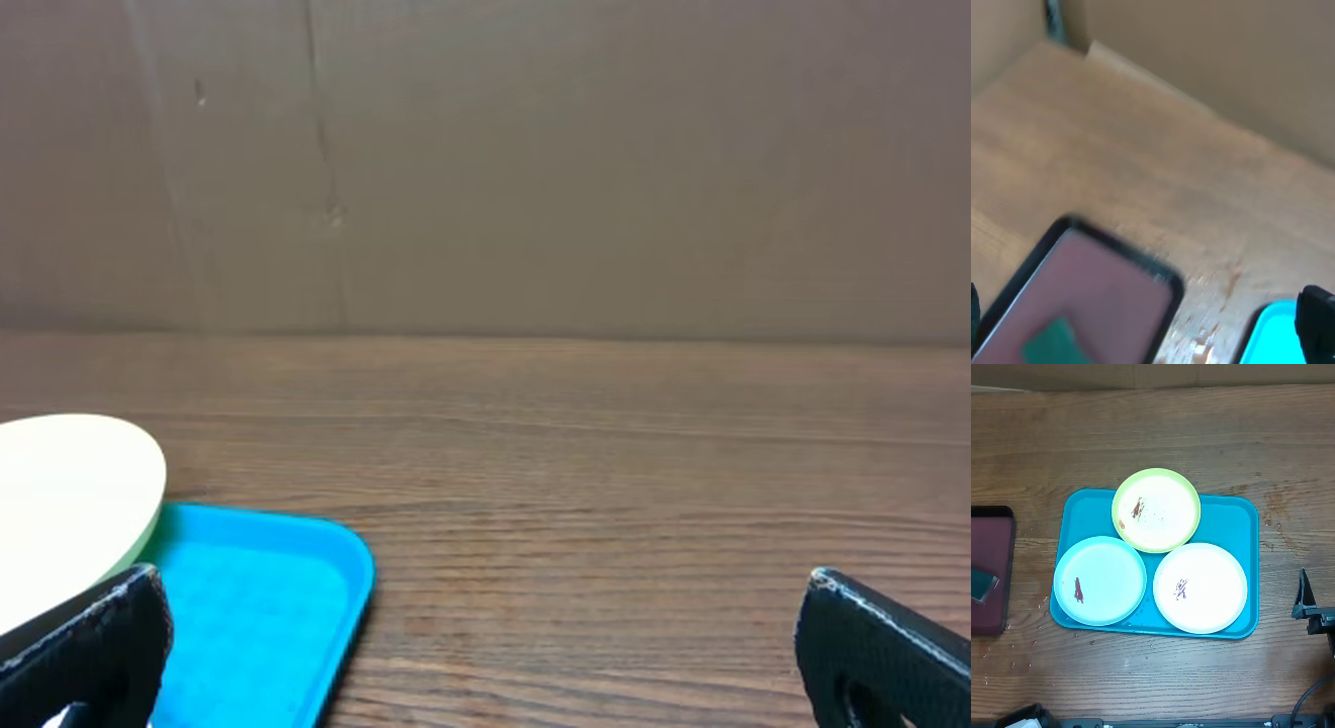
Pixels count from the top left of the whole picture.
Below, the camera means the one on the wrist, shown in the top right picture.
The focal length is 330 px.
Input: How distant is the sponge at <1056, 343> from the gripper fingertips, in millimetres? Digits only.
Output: 338
